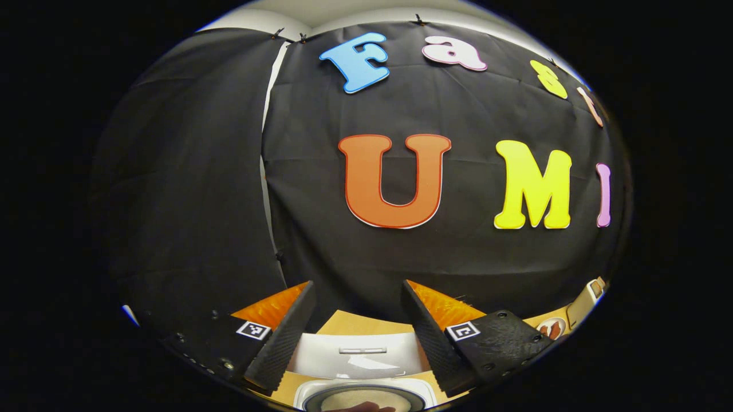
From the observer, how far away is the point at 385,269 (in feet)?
1.727

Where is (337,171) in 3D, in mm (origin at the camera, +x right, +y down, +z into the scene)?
(-86, -124, 526)

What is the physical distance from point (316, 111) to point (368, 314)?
0.829 metres

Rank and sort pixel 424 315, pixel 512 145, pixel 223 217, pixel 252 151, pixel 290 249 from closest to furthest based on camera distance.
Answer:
pixel 424 315 → pixel 512 145 → pixel 223 217 → pixel 252 151 → pixel 290 249

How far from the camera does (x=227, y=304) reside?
1.367 feet

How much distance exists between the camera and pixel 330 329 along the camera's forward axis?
475 millimetres

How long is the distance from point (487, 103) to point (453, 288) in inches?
25.36

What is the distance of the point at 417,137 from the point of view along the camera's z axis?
0.449m

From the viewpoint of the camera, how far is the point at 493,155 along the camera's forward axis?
0.390 meters

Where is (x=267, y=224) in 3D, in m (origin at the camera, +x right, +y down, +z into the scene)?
(-0.351, 0.065, 0.575)

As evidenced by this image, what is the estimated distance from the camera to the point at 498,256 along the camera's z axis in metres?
0.423

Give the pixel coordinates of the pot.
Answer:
[361,398]

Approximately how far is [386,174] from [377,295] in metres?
0.441

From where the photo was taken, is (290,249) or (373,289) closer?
(373,289)

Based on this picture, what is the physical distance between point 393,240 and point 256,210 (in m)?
0.460

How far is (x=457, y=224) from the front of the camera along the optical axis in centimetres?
45.4

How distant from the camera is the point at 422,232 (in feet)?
1.578

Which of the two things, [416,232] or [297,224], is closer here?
[416,232]
